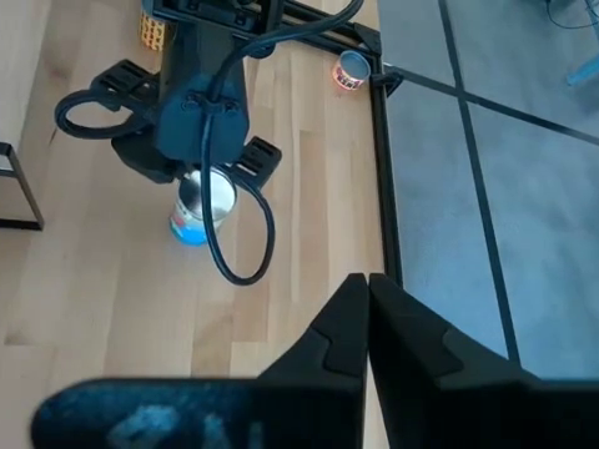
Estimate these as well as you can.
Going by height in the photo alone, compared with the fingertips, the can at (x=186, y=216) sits higher.
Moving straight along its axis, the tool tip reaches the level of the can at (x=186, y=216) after 34.2 centimeters.
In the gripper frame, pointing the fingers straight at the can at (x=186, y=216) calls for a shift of 16.8 centimeters left and 10.5 centimeters down.
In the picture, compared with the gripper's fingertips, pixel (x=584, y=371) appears lower.
